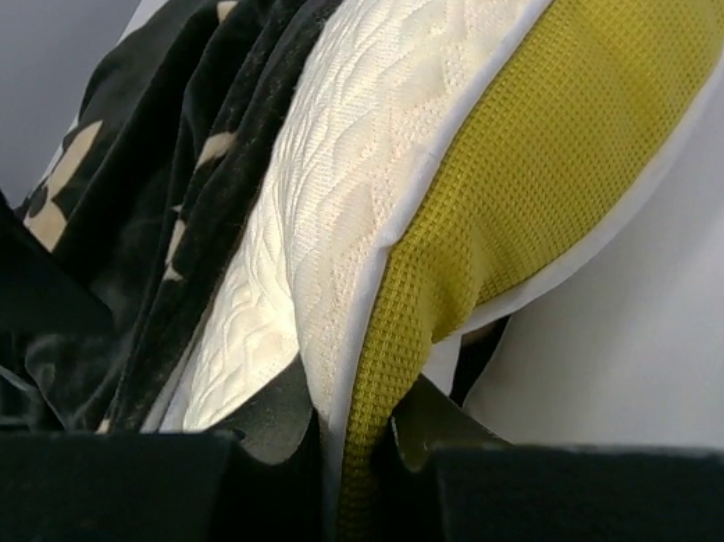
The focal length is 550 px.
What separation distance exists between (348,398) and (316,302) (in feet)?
0.059

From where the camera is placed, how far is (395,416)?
0.086 meters

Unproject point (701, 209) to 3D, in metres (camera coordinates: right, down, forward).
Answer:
(0.151, -0.027, 0.237)

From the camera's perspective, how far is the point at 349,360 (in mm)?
90

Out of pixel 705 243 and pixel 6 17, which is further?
pixel 6 17

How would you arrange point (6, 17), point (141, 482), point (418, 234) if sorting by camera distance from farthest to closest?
point (6, 17), point (418, 234), point (141, 482)

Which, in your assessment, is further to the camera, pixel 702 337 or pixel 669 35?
pixel 702 337

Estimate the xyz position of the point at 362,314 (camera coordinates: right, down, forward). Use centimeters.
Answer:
(0.0, 0.7, 9.1)

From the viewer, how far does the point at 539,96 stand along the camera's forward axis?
102 millimetres

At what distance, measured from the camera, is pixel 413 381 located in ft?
0.307

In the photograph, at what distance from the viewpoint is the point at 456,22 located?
0.345 feet

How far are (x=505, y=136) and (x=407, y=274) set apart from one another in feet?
0.108

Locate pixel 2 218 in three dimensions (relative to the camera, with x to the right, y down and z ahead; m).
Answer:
(-0.175, -0.025, 0.263)

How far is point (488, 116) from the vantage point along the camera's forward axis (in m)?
0.100

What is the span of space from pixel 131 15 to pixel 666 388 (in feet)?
2.381

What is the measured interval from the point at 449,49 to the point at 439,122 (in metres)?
0.017

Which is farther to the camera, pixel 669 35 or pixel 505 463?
pixel 669 35

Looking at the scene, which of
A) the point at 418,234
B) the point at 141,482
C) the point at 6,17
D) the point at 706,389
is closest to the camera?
the point at 141,482

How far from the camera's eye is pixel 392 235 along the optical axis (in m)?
0.094

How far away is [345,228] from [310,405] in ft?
0.103

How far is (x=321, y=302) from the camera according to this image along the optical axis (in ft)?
0.317

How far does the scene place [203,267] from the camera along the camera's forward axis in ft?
0.908

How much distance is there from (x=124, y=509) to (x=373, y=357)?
0.060 m
